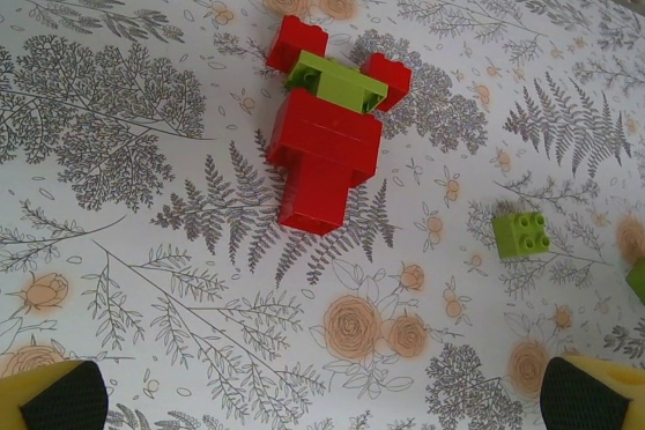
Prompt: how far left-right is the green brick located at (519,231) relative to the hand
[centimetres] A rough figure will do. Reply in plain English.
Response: To be in line with the green brick located at (519,231), the fingertips should slide 15 cm to the right.

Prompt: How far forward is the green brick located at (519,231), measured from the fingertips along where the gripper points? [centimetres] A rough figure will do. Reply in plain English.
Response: Looking down the gripper's axis, the fingertips are behind the green brick located at (519,231) by 22 cm.

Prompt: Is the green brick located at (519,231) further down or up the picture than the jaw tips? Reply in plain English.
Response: The green brick located at (519,231) is further up in the picture.

